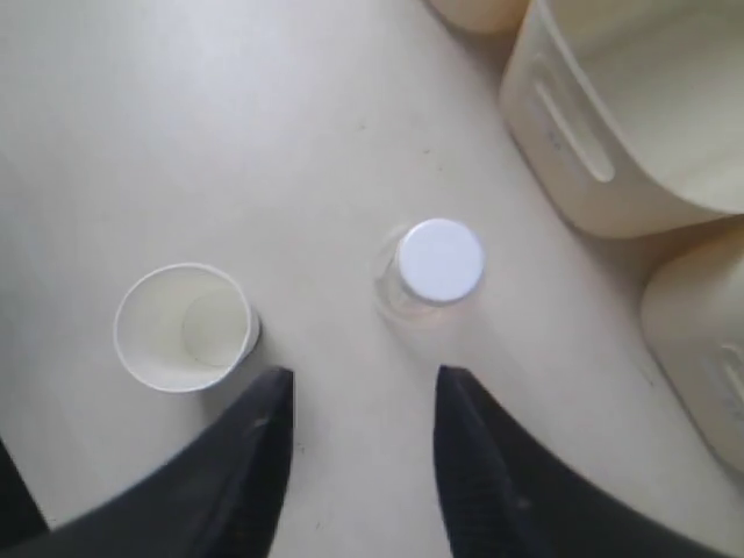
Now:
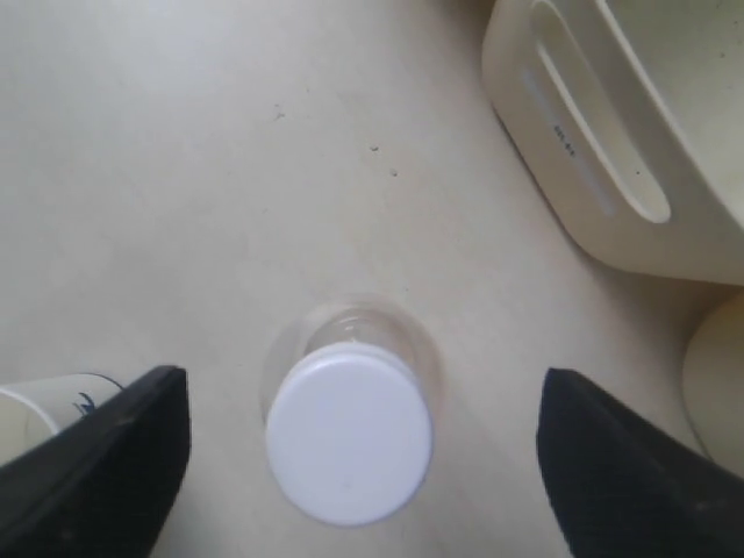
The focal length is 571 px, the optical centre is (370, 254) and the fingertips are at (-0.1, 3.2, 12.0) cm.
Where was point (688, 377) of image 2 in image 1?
[646, 311]
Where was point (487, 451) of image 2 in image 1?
[503, 360]
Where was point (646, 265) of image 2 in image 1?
[608, 222]
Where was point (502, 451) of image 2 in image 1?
[514, 360]
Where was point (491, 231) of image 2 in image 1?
[506, 211]
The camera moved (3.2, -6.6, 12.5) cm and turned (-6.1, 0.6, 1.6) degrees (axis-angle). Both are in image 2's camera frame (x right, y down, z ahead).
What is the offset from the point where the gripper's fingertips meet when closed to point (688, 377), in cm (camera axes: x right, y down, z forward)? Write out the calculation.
Match in image 1: (646, 311)
Lens distortion: small
Without the rotation = (646, 311) rotated by (6.1, -0.6, -1.6) degrees = (638, 242)
Parallax in y = 242 - 377 = -135 px
Pixels from centre = 242 - 254 = -12 px
Depth = (focal length · move down - pixels from centre · move ahead) / parallax = (571 · (-6.6) - (-12) · 12.5) / (-135) = (-3768.6 - (-150)) / (-135) = -3618.6 / (-135) = 26.8 cm
Right of the camera = (x - centre x) · depth / focal length = (688 - 370) · 26.8 / 571 = 14.9 cm
Down from the camera = (y - centre y) · depth / focal length = (377 - 254) · 26.8 / 571 = 5.8 cm
Offset = (right, down, depth) - fingertips = (14.9, 5.8, 26.8) - (-0.1, 3.2, 12.0) = (15.0, 2.6, 14.8) cm
If I closed now, would that point be between the fingertips? no
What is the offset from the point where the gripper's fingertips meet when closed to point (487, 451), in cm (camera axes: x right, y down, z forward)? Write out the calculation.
Match in image 1: (503, 360)
Lens distortion: small
Without the rotation = (503, 360) rotated by (6.1, -0.6, -1.6) degrees = (497, 294)
Parallax in y = 294 - 451 = -157 px
Pixels from centre = 294 - 254 = 40 px
Depth = (focal length · move down - pixels from centre · move ahead) / parallax = (571 · (-6.6) - 40 · 12.5) / (-157) = (-3768.6 - 500) / (-157) = -4268.6 / (-157) = 27.2 cm
Right of the camera = (x - centre x) · depth / focal length = (487 - 370) · 27.2 / 571 = 5.6 cm
Down from the camera = (y - centre y) · depth / focal length = (451 - 254) · 27.2 / 571 = 9.4 cm
Offset = (right, down, depth) - fingertips = (5.6, 9.4, 27.2) - (-0.1, 3.2, 12.0) = (5.7, 6.2, 15.2) cm
If I closed now, would that point be between the fingertips? no
